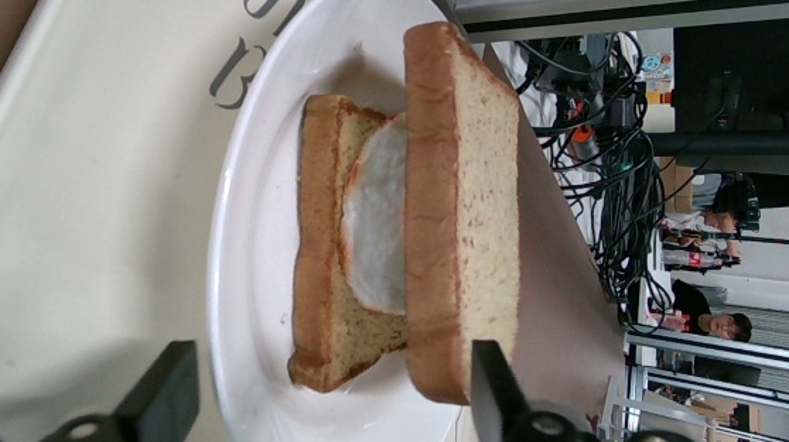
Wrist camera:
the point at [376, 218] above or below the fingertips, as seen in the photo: above
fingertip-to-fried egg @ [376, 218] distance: 0.06 metres
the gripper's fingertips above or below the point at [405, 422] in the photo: above
